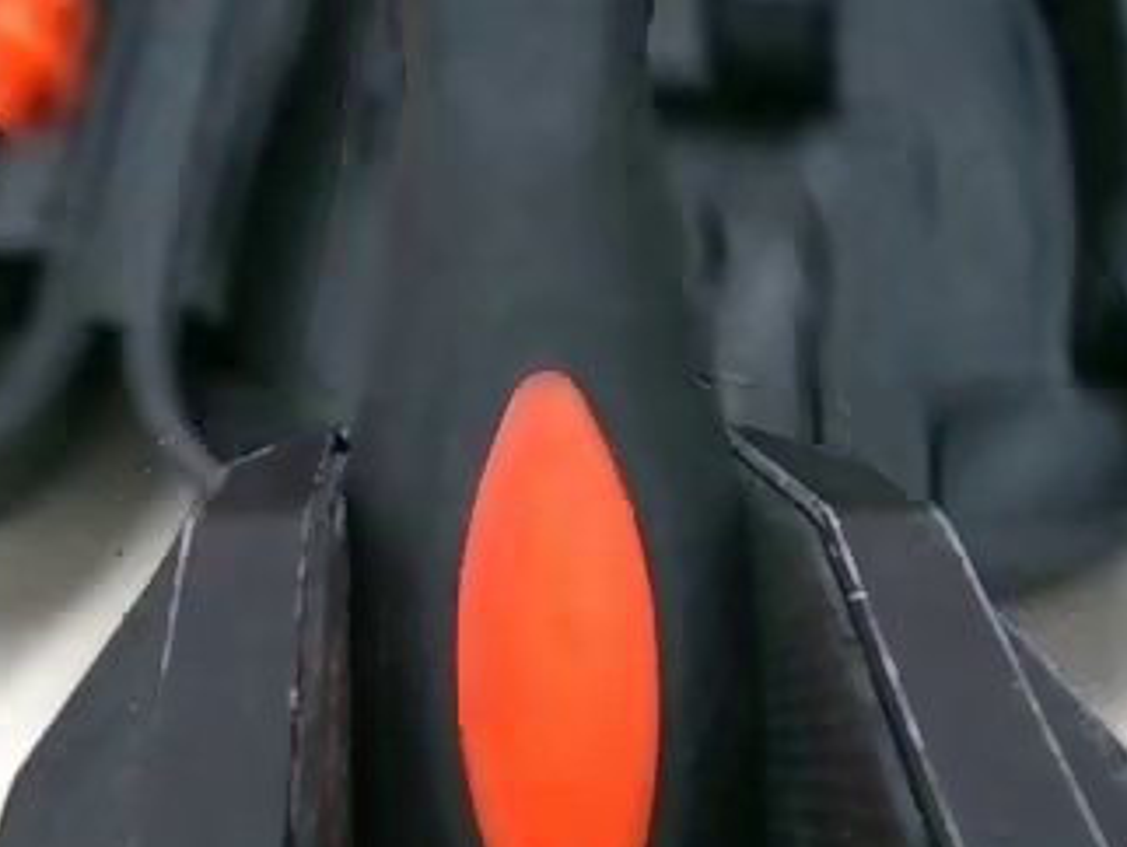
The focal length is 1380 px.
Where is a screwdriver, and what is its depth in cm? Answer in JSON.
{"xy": [561, 596], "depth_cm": 7.1}
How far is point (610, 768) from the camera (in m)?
0.069
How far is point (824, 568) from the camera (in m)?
0.069
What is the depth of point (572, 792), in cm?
6.9
